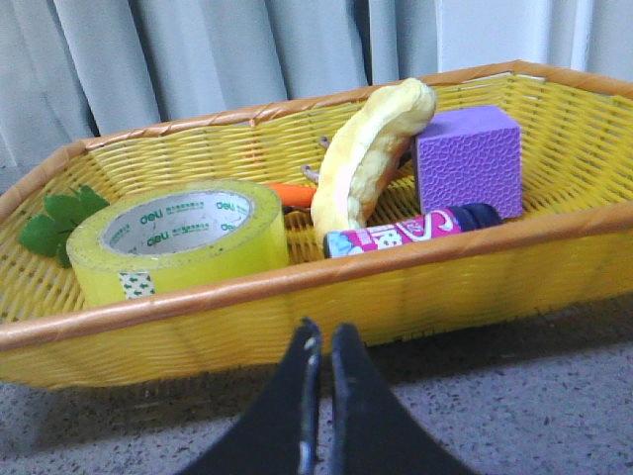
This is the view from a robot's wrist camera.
Quick check: how far is pixel (364, 46) from pixel (110, 445)? Report lengths in cm.
My estimate is 51.7 centimeters.

Check whether pixel (46, 271) lies at a greater depth than pixel (123, 24).
nope

Please report how much more distance separates the camera from pixel (110, 445) than from pixel (293, 277). Report lengths in cm.
My estimate is 3.2 centimeters.

Pixel (236, 220) — depth? Report lengths in cm.
28.9 centimeters, roughly.

Tell me the distance from the viewpoint to pixel (503, 183). Report lengths in cm.
Approximately 30.0 centimeters.

Please give distance of pixel (236, 220) from pixel (293, 277). Report lengths in cm.
Straight line: 12.9 centimeters.

